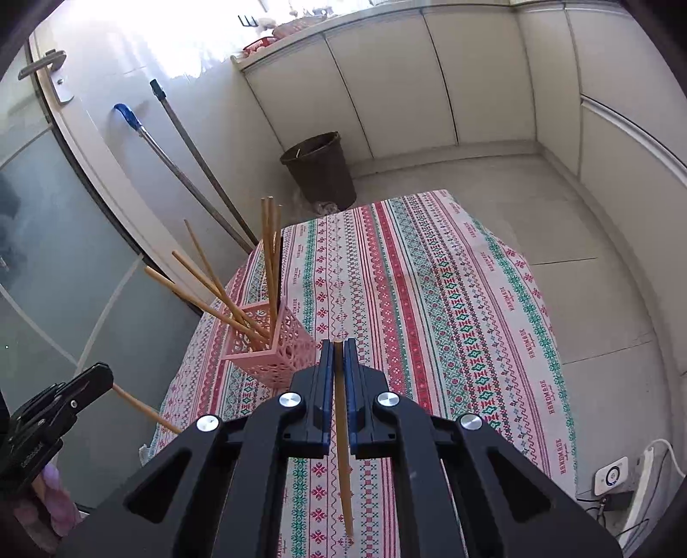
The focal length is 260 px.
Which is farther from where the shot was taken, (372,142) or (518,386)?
(372,142)

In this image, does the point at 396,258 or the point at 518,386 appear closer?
the point at 518,386

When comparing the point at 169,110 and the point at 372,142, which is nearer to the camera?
the point at 169,110

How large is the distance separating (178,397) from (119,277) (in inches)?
10.00

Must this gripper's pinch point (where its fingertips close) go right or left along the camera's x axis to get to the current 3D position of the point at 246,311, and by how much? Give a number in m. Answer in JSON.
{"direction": "left", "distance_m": 0.119}

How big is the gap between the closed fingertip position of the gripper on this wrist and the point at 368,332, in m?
0.225

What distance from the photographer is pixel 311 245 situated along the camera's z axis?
518 mm

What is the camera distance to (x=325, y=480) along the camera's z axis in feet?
0.768

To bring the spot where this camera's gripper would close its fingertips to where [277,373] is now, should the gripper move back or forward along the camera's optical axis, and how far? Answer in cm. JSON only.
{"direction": "forward", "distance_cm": 17.3}

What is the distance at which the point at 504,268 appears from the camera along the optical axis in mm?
327

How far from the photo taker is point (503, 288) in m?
0.309

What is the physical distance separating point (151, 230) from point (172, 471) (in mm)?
548

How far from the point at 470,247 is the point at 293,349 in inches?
11.61

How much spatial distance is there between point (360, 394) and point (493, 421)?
0.225m

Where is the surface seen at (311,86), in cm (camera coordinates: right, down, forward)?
(-11.4, -83.2, 88.4)

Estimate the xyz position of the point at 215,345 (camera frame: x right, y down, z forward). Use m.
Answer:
(-0.227, 0.114, 0.442)

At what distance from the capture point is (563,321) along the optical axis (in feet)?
1.490

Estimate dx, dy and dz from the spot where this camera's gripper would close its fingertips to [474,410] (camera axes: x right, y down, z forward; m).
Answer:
(0.142, 0.097, 0.102)

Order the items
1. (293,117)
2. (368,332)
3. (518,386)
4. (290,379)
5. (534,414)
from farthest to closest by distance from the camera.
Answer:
(293,117) → (368,332) → (290,379) → (518,386) → (534,414)

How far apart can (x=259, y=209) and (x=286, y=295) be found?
62.7 centimetres

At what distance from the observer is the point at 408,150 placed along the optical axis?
3.475 feet

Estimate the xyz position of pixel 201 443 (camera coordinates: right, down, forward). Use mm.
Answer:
(-38, 44, 56)

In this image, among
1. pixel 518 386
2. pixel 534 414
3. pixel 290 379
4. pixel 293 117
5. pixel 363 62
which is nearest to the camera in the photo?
pixel 534 414

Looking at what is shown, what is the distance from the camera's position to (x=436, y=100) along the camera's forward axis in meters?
0.840

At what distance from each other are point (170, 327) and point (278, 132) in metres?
1.010

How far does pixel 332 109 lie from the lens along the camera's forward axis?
964mm

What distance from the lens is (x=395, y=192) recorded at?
3.447ft
